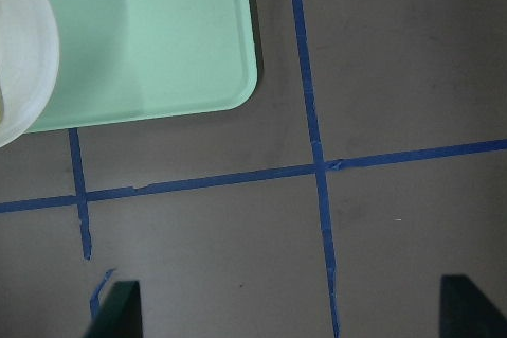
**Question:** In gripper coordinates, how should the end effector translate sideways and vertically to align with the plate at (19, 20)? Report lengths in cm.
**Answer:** You'd move 25 cm left and 12 cm up.

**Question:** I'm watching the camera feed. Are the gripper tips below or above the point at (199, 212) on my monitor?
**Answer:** In the image, the gripper tips are below the point at (199, 212).

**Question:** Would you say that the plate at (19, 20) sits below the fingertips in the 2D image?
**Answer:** No.

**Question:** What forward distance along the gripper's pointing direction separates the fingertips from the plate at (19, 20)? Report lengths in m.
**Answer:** The plate at (19, 20) is 0.35 m ahead.

